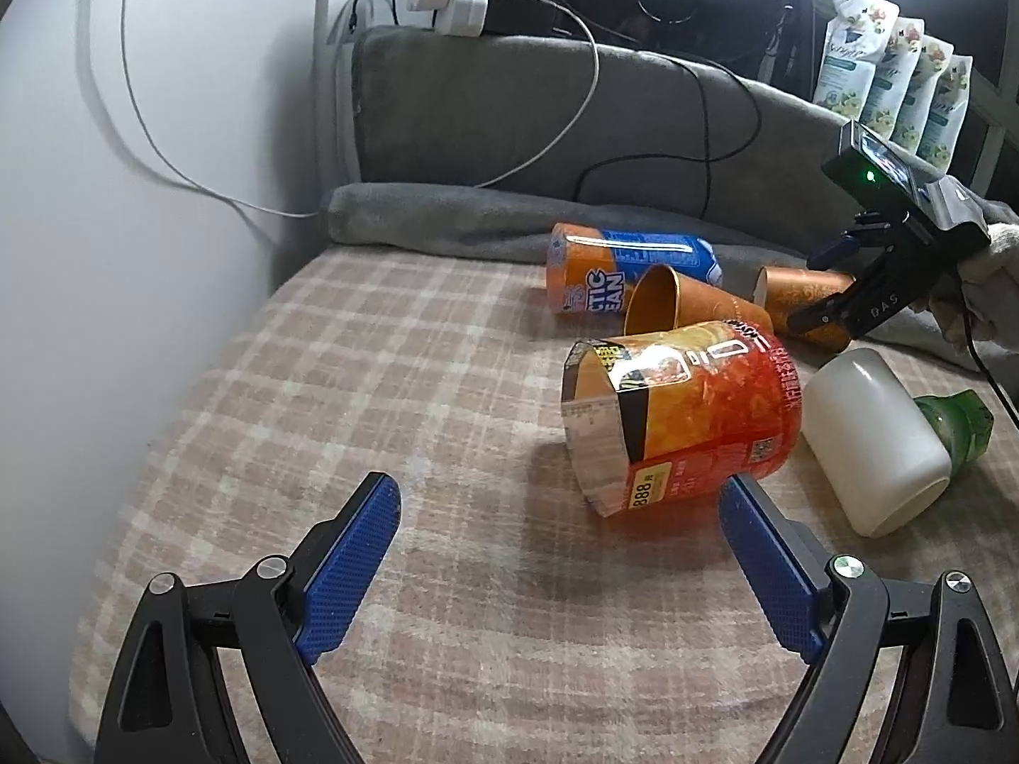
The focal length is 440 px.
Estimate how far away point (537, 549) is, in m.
0.18
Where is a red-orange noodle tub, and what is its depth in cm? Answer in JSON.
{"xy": [679, 418], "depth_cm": 16.2}
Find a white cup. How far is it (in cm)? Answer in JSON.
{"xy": [873, 438], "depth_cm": 18.6}
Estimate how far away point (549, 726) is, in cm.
12.0
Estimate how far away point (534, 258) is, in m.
0.37
